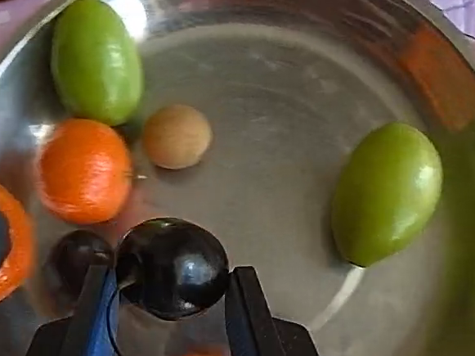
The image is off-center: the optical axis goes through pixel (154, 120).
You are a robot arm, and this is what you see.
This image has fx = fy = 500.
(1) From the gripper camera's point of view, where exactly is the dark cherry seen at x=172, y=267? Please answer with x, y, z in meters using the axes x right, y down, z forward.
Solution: (0.001, 0.027, 0.112)
